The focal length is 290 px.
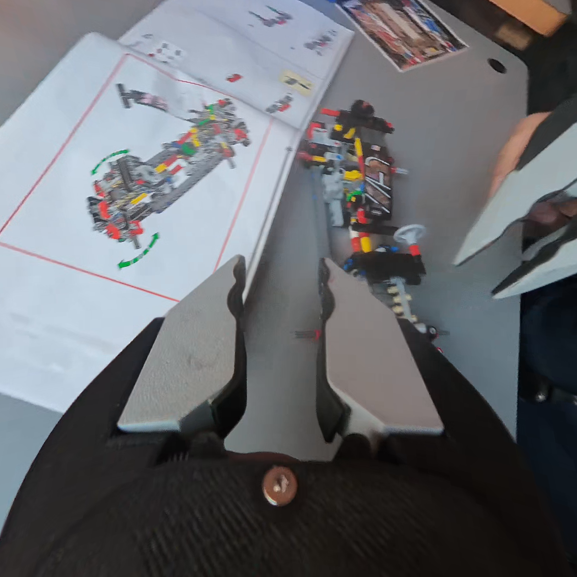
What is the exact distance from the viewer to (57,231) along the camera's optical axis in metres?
0.186

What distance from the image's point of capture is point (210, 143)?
0.230 metres

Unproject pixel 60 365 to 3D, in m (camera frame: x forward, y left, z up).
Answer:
(0.165, 0.134, -0.045)

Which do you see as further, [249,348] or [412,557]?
[249,348]

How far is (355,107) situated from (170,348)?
259 mm

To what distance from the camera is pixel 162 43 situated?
0.913 feet

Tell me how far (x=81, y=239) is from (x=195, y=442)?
187mm

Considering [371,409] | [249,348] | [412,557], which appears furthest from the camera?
[249,348]

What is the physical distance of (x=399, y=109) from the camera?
1.181 ft

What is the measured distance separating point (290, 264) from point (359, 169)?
4.55 inches

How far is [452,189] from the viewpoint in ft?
1.096

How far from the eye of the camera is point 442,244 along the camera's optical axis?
0.975ft

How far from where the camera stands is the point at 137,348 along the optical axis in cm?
8.1

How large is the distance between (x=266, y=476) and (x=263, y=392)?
0.149 m

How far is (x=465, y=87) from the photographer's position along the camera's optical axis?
43.0cm

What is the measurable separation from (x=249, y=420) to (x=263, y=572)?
0.506 ft

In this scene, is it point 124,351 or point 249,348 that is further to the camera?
point 249,348

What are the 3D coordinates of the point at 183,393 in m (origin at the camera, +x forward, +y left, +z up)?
(0.069, 0.026, -0.026)

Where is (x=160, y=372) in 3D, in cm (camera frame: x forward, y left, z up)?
(7.4, 3.4, -2.2)

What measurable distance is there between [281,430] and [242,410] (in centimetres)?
12.8

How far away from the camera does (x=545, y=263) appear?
0.558ft

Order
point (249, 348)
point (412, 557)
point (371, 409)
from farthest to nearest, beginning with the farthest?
point (249, 348) → point (371, 409) → point (412, 557)
